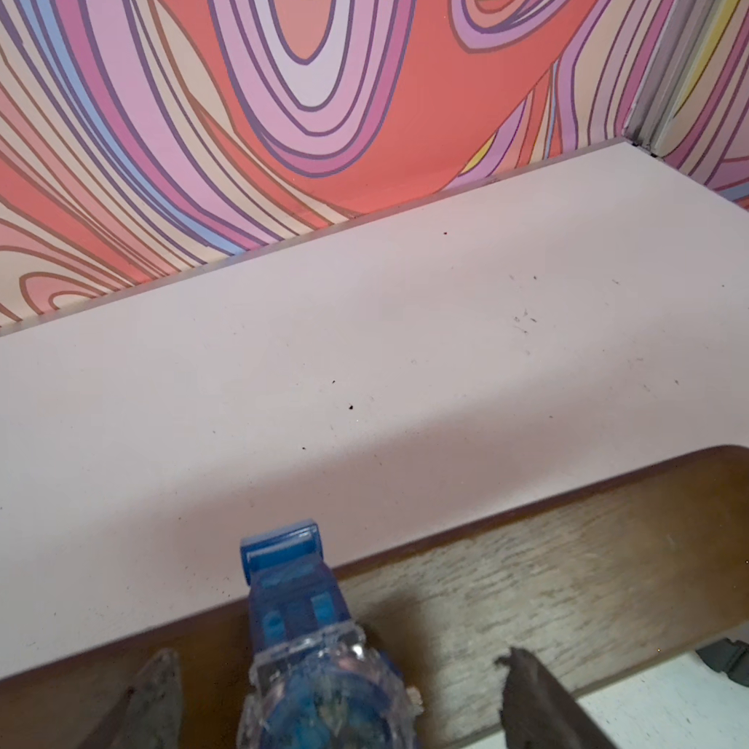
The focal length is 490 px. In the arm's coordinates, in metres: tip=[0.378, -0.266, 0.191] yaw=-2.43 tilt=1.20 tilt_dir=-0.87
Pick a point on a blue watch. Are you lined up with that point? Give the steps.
Blue watch: pixel (328, 746)
Spot straight below the gripper: (338, 686)
Gap right in the picture ≈ -0.002 m
Gap up in the picture ≈ -0.008 m
Picture right, in the arm's axes = (cos(yaw), sin(yaw)) = (cos(-2.43), sin(-2.43)) = (-0.757, -0.653)
Picture up, in the arm's axes = (-sin(yaw), cos(yaw)) = (0.653, -0.757)
Move = gap right * picture right + gap up * picture up = -0.002 * (-0.757, -0.653) + (-0.008) * (0.653, -0.757) = (-0.004, 0.007) m
New position = tip + move = (0.378, -0.266) + (-0.004, 0.007) = (0.374, -0.259) m
Distance to move = sqrt((-0.004)^2 + 0.007^2) = 0.008 m
Lined up (within 0.02 m)? 0.008 < 0.02, so yes
